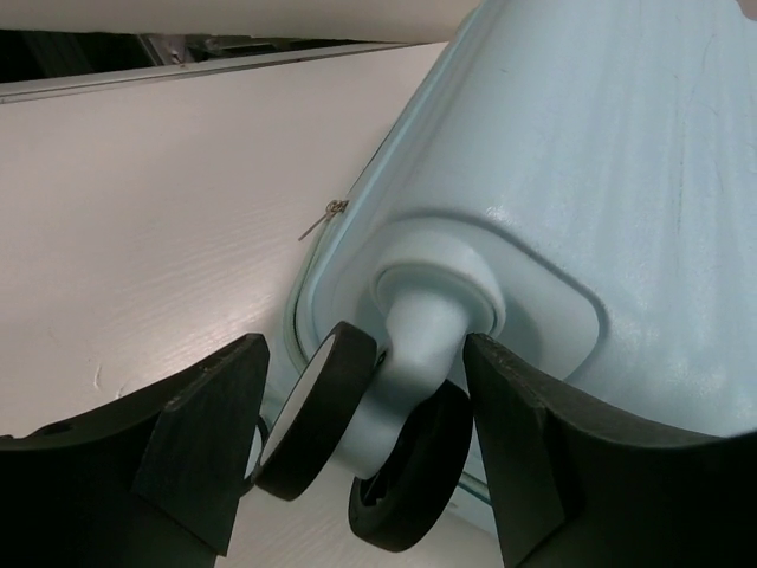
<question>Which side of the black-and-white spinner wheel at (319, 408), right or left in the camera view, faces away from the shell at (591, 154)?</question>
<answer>left</answer>
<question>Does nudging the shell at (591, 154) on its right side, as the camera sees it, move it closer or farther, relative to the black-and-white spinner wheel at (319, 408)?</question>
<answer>closer</answer>
